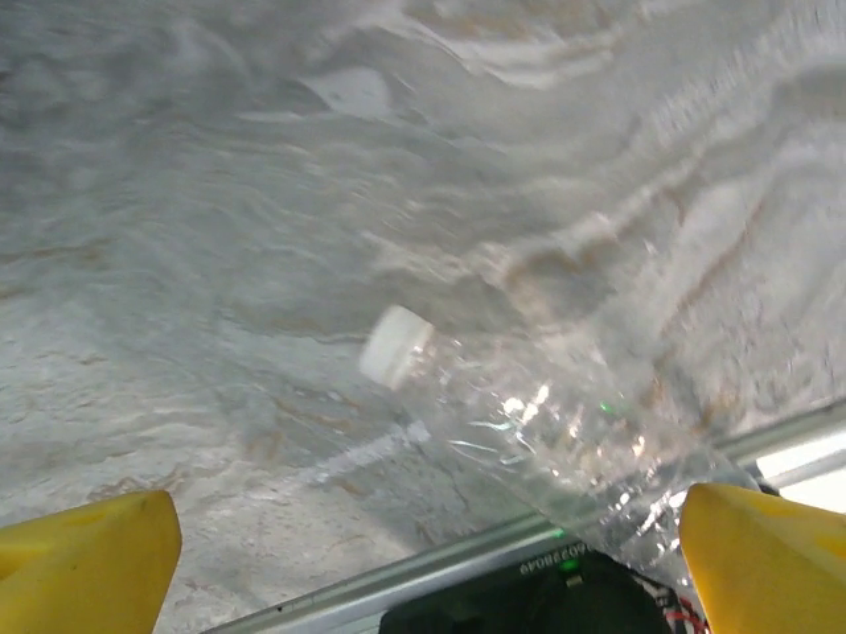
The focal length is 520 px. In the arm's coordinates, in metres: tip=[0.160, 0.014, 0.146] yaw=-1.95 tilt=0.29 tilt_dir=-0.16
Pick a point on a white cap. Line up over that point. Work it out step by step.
White cap: at (401, 333)
Where the gripper would land: (448, 349)
Gap right in the image ≈ -0.021 m
Gap up in the image ≈ 0.007 m
Image right, in the arm's axes = (cos(yaw), sin(yaw)) = (cos(-1.95), sin(-1.95)) = (-0.370, -0.929)
Image up, in the arm's axes = (-sin(yaw), cos(yaw)) = (0.929, -0.370)
Move = gap right × image right + gap up × image up = -0.021 × (-0.370, -0.929) + 0.007 × (0.929, -0.370) = (0.014, 0.017) m
Goal = tip + move = (0.160, 0.014) + (0.014, 0.017) = (0.174, 0.031) m
Distance to move = √(0.014² + 0.017²) = 0.022 m
Lined up before the move (within 0.02 m)? 0.022 ≥ 0.02, so no
